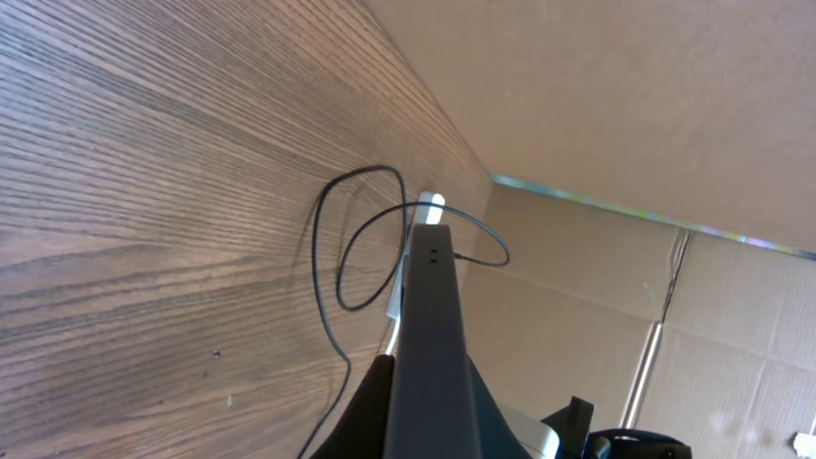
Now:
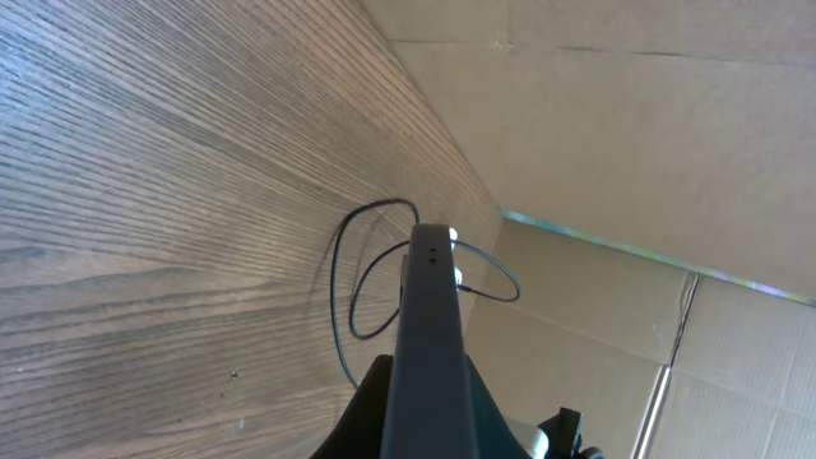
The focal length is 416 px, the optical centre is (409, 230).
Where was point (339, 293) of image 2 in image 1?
[324, 265]
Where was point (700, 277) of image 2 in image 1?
[691, 234]
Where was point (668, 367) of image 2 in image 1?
[659, 324]
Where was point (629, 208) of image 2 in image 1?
[619, 166]
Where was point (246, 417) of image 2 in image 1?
[234, 395]
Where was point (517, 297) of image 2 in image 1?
[507, 261]
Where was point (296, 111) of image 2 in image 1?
[261, 72]
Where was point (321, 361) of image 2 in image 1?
[310, 335]
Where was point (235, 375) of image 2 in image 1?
[217, 353]
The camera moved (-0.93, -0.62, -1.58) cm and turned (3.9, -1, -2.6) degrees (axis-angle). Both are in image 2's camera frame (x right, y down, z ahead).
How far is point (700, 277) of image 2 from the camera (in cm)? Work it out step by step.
Match in image 1: (691, 234)
Lens distortion: small
Without the rotation = (691, 234) rotated by (-3.9, 1, 2.6) degrees = (702, 276)
Disparity in x = 702 - 700 = 2 px, too small to triangulate
Depth by eye ≈ 87.9 cm
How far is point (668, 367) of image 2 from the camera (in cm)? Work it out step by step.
Match in image 1: (659, 324)
Lens distortion: small
Without the rotation = (659, 324) rotated by (-3.9, 1, 2.6) degrees = (669, 367)
Disparity in x = 669 - 668 = 1 px, too small to triangulate
Depth by eye ≈ 87.0 cm
